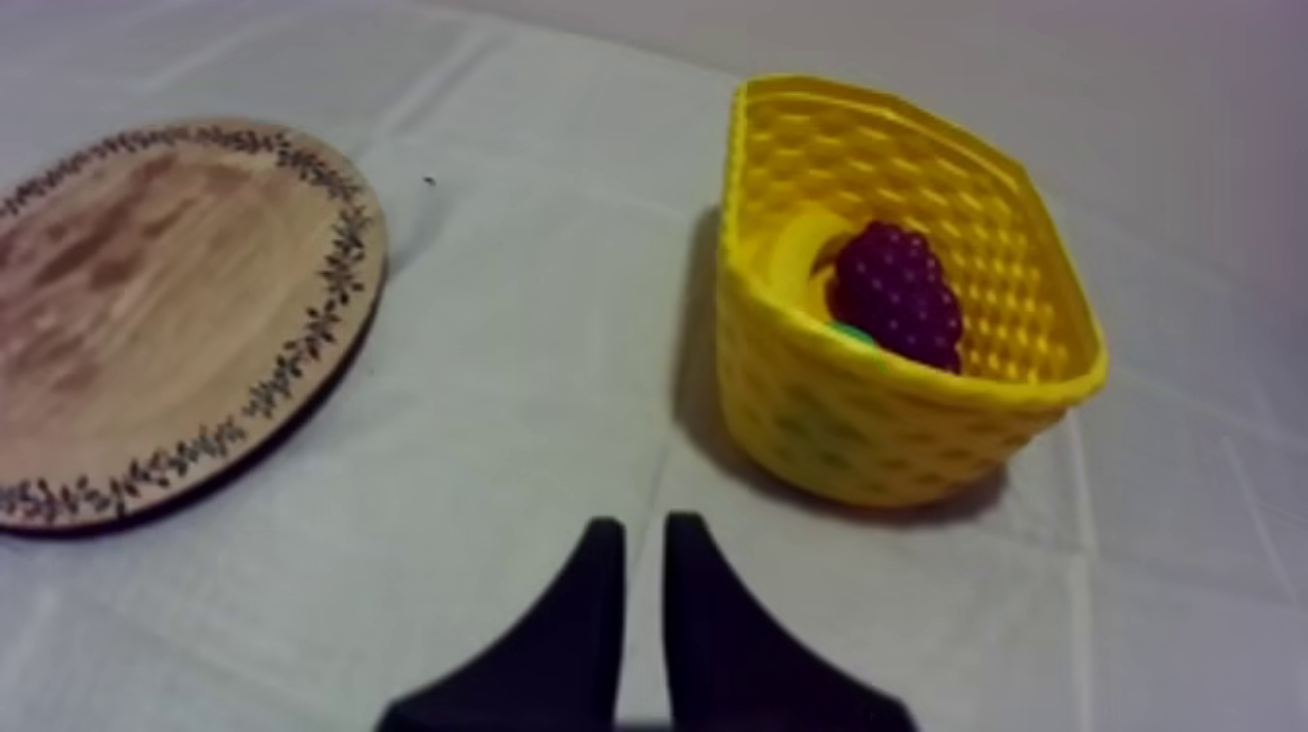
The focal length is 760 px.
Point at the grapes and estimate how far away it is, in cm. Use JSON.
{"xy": [898, 289], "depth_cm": 38.7}
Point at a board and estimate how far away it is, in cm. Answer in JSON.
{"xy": [154, 292], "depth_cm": 32.6}
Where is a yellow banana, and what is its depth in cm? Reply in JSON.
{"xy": [799, 254], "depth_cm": 42.3}
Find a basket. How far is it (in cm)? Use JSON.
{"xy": [859, 419], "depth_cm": 28.1}
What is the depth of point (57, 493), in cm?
23.8
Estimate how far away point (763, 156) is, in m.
0.415
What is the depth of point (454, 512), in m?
0.295
